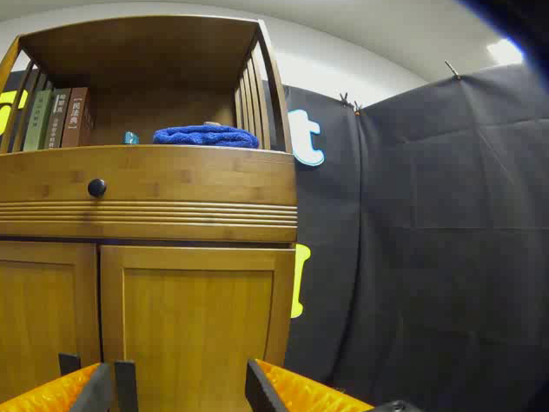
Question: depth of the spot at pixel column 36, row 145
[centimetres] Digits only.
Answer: 43.7

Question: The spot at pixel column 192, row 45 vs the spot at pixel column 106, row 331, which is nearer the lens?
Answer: spot at pixel column 106, row 331

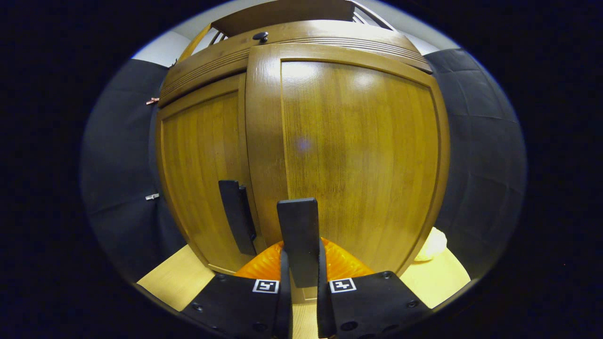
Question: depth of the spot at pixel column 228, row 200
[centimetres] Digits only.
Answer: 18.7

